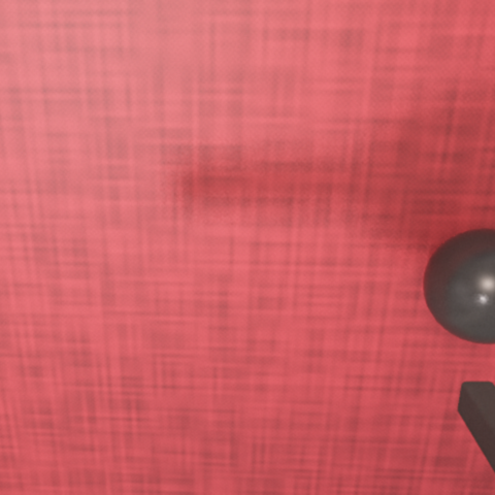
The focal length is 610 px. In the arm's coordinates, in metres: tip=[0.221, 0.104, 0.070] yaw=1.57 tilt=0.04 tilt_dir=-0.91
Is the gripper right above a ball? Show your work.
Ball: pixel (487, 286)
Where the gripper would land: (222, 205)
Error right in the image ~ 0.090 m
Error up in the image ~ -0.015 m
Image right, in the arm's axes = (cos(yaw), sin(yaw)) = (cos(1.57), sin(1.57)) = (0.001, 1.000)
Image up, in the arm's axes = (-sin(yaw), cos(yaw)) = (-1.000, 0.001)
Move = error right * image right + error up * image up = 0.090 * (0.001, 1.000) + (-0.015) * (-1.000, 0.001) = (0.015, 0.090) m
Target = tip + move = (0.221, 0.104) + (0.015, 0.090) = (0.236, 0.194) m
Length of the move = sqrt(0.015**2 + 0.090**2) = 0.091 m
Lined up (within 0.02 m)? 0.091 >= 0.02, so no
